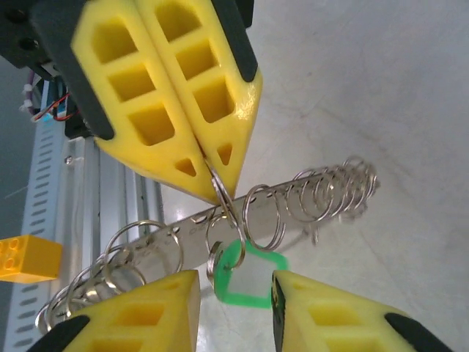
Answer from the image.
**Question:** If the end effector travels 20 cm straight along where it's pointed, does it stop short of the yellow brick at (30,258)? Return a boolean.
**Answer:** false

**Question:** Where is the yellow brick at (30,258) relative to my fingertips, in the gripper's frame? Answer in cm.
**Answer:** 16.8 left / 9.2 down / 11.3 forward

